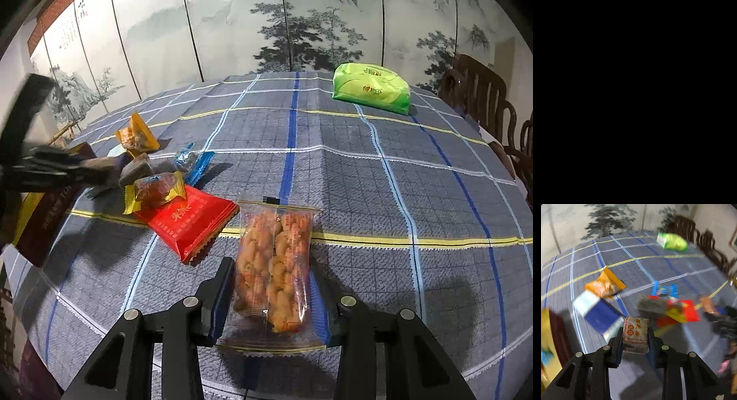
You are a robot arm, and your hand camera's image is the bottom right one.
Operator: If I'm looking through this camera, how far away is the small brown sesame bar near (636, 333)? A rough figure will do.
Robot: Somewhere near 0.10 meters.
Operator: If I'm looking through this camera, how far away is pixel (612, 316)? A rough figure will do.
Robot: Somewhere near 0.16 meters.
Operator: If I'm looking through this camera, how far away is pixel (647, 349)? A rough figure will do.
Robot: Somewhere near 0.09 meters.
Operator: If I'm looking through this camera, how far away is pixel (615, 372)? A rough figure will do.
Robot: Somewhere near 0.12 meters.
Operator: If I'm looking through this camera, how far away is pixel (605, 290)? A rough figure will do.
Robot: Somewhere near 0.17 meters.
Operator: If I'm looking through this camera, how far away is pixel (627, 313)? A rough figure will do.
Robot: Somewhere near 0.18 meters.
